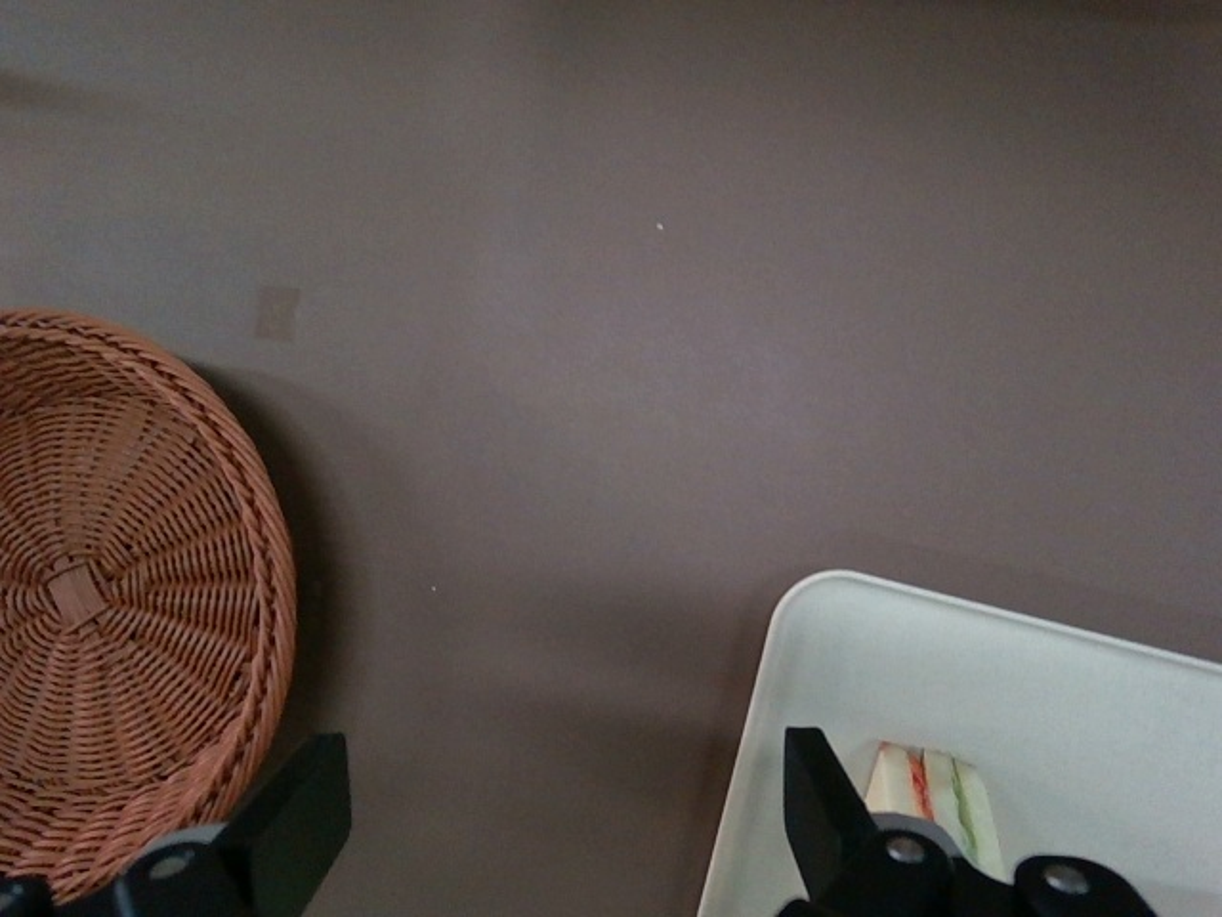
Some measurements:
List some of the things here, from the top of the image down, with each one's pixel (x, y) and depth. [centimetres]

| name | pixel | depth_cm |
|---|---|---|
| brown wicker basket | [147, 577] | 39.8 |
| white plastic tray | [1108, 751] | 34.4 |

